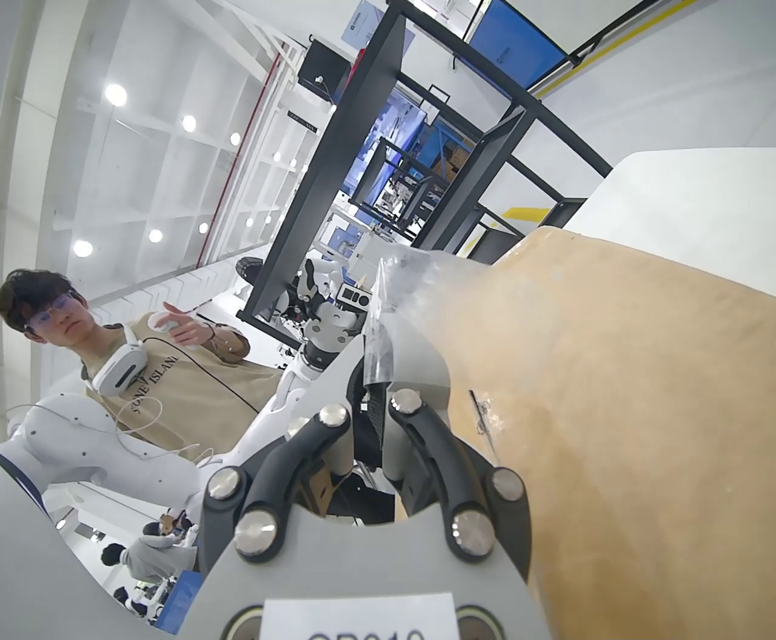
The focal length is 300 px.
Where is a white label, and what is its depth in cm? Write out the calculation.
Position in the image: (400, 616)
Endpoints: (262, 616), (455, 616)
Size in pixels = 455 − 262 = 193 px
Actual size ≈ 3.6 cm
Distance = focal length × actual size ÷ size in pixels = 300 × 3.6 ÷ 193 = 5.6 cm
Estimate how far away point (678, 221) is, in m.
0.31
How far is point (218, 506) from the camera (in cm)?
6.8
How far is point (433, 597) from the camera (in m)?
0.06
